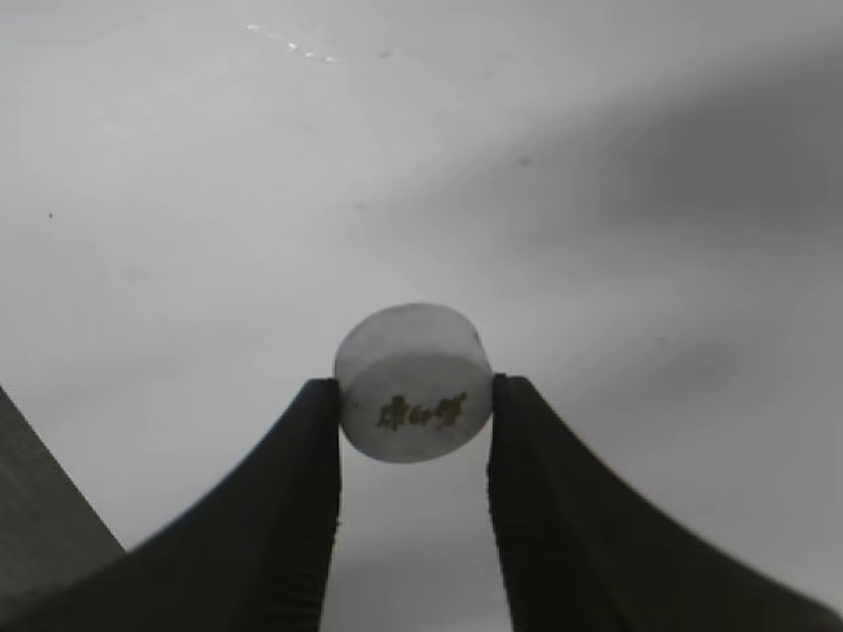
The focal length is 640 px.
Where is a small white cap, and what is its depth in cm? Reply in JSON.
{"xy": [415, 382], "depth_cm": 10.7}
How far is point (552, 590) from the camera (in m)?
0.075
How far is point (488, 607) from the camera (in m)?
0.255
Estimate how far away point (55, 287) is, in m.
0.223
